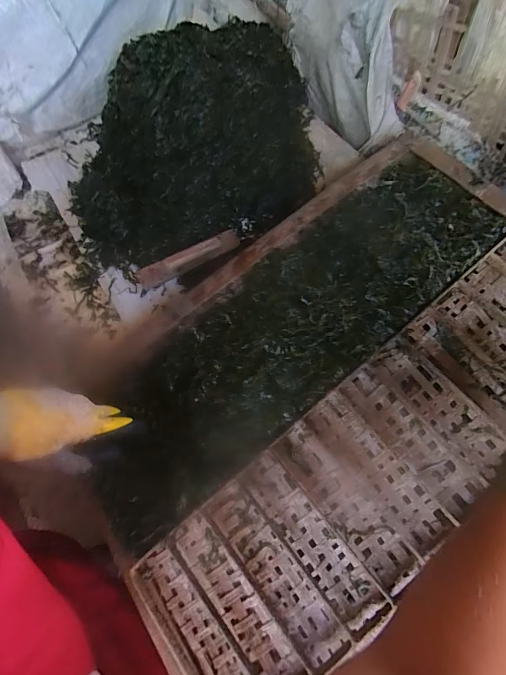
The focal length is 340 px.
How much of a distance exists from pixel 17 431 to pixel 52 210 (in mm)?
565

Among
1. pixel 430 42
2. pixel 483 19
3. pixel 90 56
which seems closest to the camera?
pixel 483 19

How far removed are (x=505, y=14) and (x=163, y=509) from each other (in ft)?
2.992

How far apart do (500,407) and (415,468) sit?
0.457 ft

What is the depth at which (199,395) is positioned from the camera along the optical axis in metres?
0.492

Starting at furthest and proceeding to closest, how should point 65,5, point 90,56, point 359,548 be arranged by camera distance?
1. point 90,56
2. point 65,5
3. point 359,548

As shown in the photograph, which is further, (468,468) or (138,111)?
(138,111)

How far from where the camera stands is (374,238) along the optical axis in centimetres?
51.6

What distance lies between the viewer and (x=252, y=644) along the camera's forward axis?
0.413 m

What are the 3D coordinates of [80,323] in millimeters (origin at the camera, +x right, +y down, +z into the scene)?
(-327, -25, 662)

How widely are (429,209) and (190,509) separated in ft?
1.833

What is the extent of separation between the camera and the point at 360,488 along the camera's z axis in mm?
443

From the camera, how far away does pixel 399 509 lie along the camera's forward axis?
1.402 feet

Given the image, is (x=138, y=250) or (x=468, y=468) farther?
(x=138, y=250)

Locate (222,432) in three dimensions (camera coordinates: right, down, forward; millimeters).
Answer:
(-41, 133, 473)

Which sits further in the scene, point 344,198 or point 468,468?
point 344,198

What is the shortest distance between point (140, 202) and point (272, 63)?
0.402 metres

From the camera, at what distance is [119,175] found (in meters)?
0.718

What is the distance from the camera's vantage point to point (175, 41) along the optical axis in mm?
644

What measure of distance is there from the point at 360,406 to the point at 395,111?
55.6 centimetres

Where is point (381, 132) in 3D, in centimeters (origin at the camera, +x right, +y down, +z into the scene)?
(25.3, -40.0, 66.8)

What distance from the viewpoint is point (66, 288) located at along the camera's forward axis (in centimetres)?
65.9

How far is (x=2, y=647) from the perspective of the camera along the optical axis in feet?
0.618
